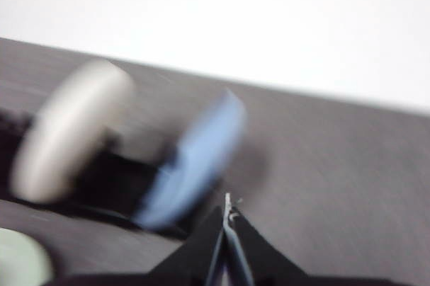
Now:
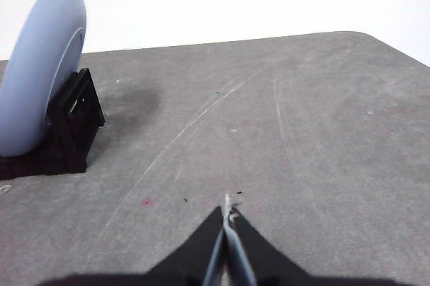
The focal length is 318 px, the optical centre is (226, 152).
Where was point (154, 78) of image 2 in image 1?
[267, 134]
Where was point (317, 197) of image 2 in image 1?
out of view
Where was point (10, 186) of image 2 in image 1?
[138, 241]
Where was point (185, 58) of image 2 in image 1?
[300, 111]
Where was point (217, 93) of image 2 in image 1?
[324, 179]
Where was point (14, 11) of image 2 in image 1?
[160, 25]
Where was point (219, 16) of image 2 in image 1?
[348, 74]
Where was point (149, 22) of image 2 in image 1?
[276, 62]
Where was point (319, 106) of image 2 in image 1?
[425, 238]
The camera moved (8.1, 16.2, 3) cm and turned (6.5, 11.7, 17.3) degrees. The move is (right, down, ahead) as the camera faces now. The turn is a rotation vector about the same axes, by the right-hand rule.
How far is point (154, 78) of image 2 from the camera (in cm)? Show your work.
In image 1: (267, 134)
Lens distortion: small
Corrected for the turn = (267, 134) rotated by (-6.5, -11.7, -17.3) degrees = (201, 168)
Parallax in y = 168 - 78 = 90 px
Pixels from centre = 168 - 152 = 16 px
Depth = (focal length × move down - pixels from centre × move ahead) / parallax = (318 × 16.2 - 16 × 3) / 90 = (5151.6 - 48) / 90 = 5103.6 / 90 = 56.7 cm
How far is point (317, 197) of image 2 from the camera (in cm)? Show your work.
In image 1: out of view, so can't triangulate
Estimated depth ≈ 30.1 cm
